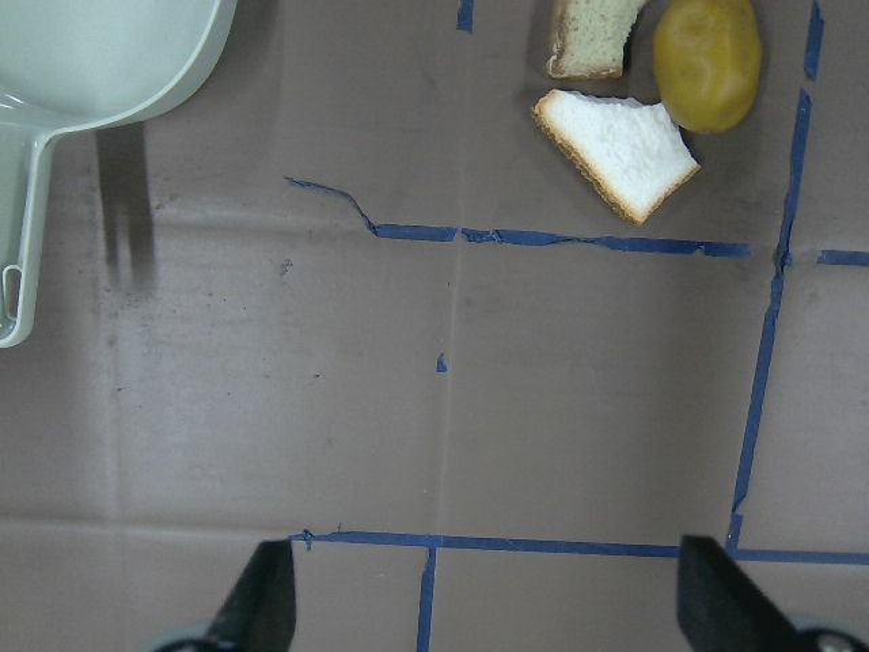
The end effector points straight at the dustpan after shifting 25.0 centimetres to the left and 20.4 centimetres up.
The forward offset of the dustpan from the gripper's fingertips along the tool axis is 28.7 centimetres.
